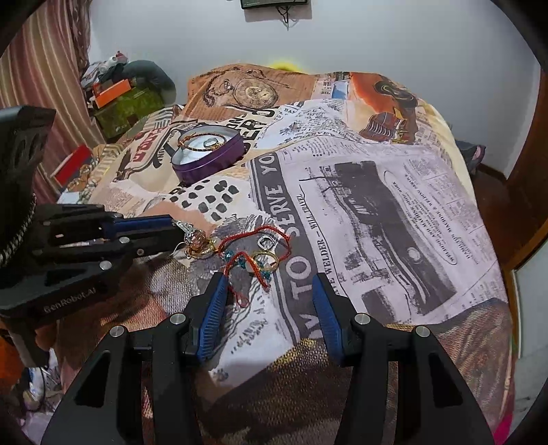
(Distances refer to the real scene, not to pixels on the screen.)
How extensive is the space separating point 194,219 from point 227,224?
0.099ft

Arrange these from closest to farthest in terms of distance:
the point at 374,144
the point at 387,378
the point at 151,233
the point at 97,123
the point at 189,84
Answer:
the point at 387,378 → the point at 151,233 → the point at 374,144 → the point at 189,84 → the point at 97,123

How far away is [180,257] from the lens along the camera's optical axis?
0.14 metres

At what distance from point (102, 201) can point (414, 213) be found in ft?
1.35

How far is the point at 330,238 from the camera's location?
146 mm

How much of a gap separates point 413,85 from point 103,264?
1606 millimetres

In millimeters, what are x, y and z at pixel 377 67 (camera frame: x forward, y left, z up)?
(941, -653, 970)

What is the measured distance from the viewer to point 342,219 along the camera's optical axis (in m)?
0.16

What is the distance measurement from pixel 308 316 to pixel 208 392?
0.06 m

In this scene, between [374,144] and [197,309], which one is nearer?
[197,309]

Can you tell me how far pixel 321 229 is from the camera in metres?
0.15

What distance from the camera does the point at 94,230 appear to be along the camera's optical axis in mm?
117

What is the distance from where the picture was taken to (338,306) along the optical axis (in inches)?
3.31

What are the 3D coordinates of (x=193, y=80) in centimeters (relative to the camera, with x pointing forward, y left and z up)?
(53.8, 25.5, 46.1)

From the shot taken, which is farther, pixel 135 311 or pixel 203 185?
pixel 203 185

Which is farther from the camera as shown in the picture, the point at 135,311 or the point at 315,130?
the point at 315,130

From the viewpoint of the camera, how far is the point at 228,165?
271 mm

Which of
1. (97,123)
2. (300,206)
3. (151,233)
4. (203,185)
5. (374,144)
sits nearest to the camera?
(151,233)

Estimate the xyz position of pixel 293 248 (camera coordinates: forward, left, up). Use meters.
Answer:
(0.140, -0.013, -0.017)

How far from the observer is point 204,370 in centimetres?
7.0

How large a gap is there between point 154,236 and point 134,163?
257 millimetres

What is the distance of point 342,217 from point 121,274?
15.6 centimetres

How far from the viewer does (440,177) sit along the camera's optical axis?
0.22 m
